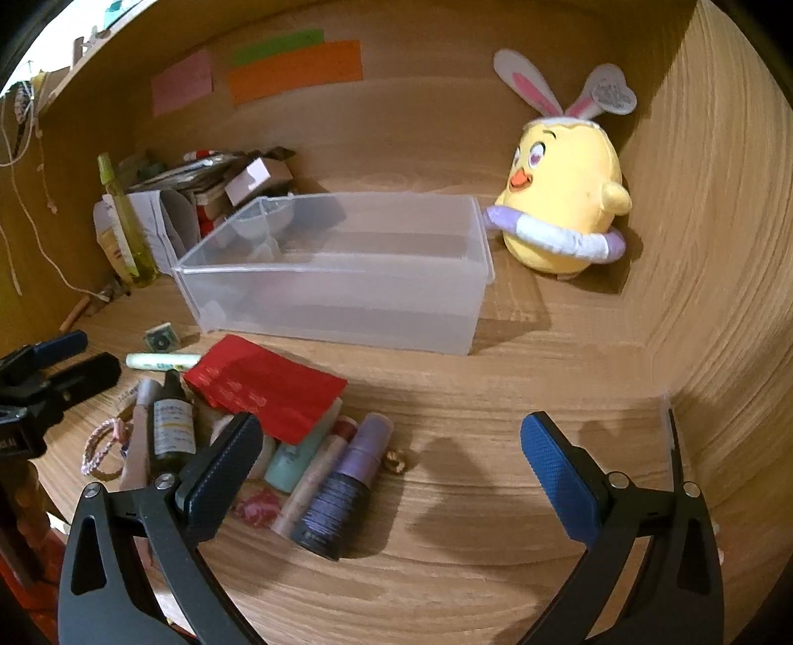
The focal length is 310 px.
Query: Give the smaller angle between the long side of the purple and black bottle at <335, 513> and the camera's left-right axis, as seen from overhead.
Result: ~67 deg
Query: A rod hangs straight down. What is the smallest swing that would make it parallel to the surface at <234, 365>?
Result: ~86 deg
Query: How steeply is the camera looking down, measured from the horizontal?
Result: ~41 deg
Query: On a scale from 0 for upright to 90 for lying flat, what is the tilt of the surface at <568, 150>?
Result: ~37 deg
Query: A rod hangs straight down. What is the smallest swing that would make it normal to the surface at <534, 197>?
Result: ~63 deg
